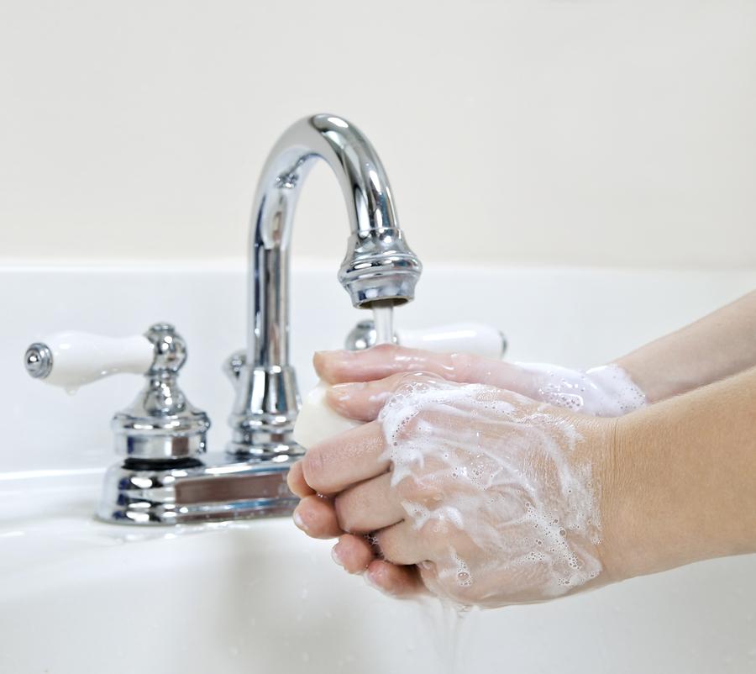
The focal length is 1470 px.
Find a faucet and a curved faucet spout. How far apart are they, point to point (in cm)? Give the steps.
Faucet: at (256, 370), depth ≈ 71.0 cm
Curved faucet spout: at (269, 268), depth ≈ 70.6 cm
Gap across the image ≈ 4.9 cm
Depth gap = 71.0 - 70.6 = 0.4 cm
Distance = sqrt(gap across the image^2 + depth gap^2) = sqrt(4.9^2 + 0.4^2) = 4.9 cm
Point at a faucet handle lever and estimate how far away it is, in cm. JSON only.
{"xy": [152, 405], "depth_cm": 69.0}
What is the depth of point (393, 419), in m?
0.600
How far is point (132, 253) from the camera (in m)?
0.807
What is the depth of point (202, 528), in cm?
68.4
